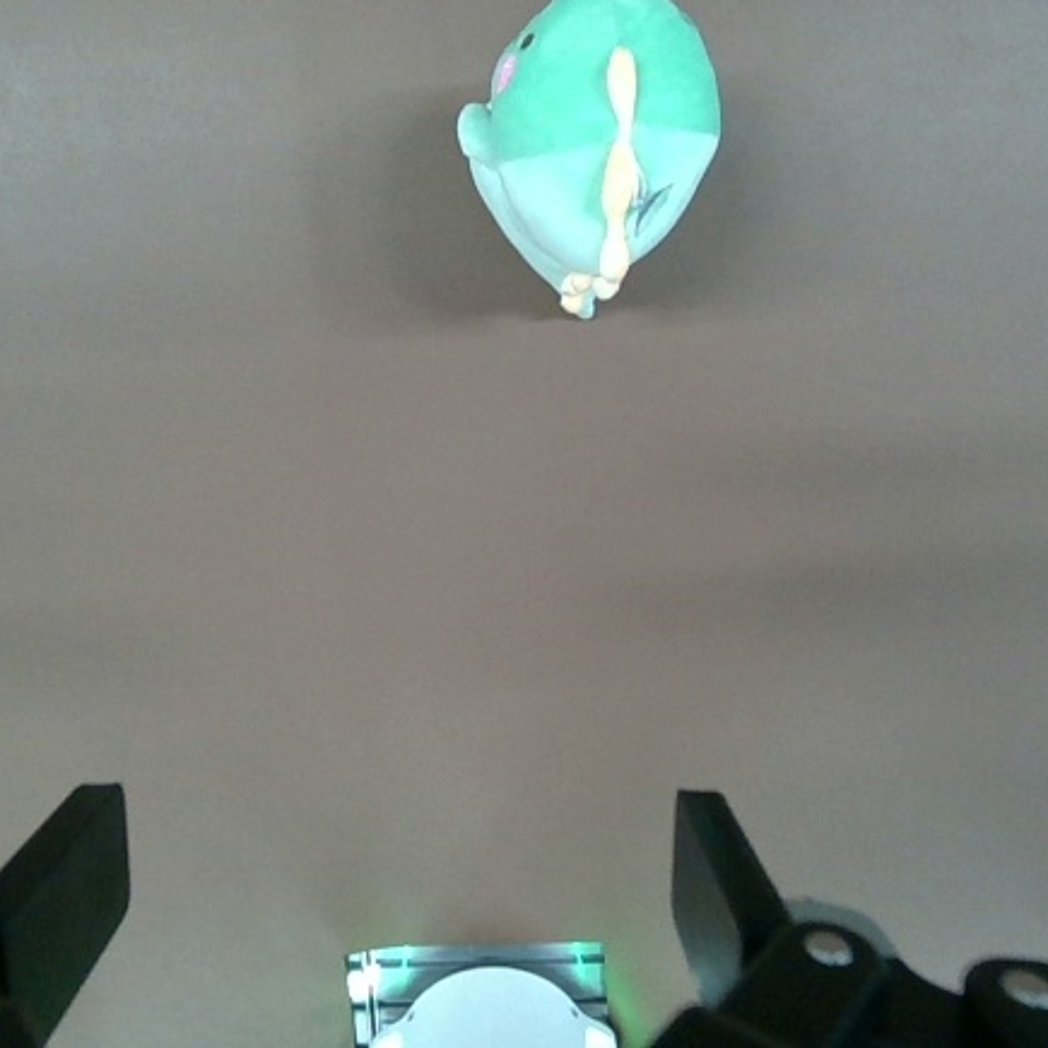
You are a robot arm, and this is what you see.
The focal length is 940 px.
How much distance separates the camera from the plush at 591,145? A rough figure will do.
Roughly 39 centimetres
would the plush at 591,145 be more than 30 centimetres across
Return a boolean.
False
